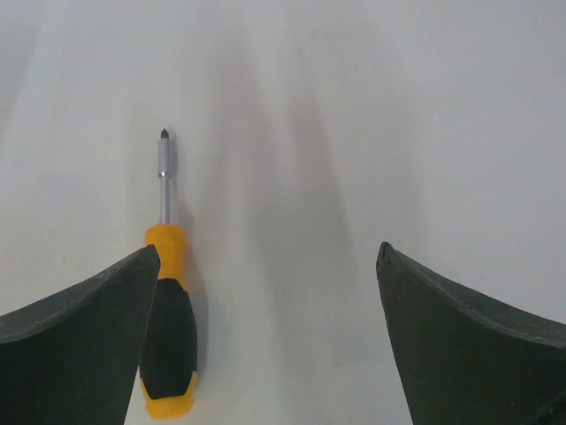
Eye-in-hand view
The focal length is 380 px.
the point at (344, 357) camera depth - 202 millimetres
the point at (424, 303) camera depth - 104 millimetres
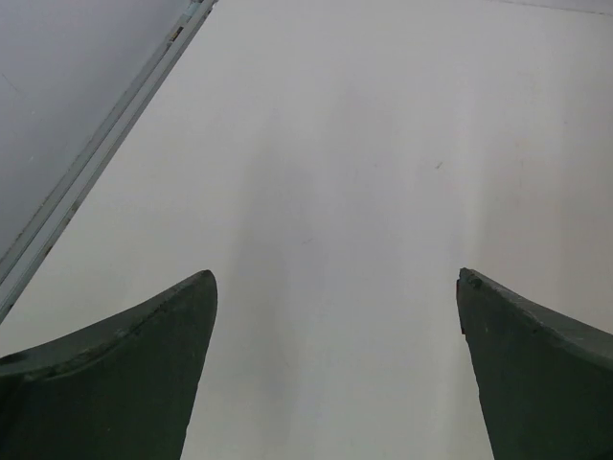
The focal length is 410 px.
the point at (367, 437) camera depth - 206 millimetres
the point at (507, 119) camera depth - 327 millimetres
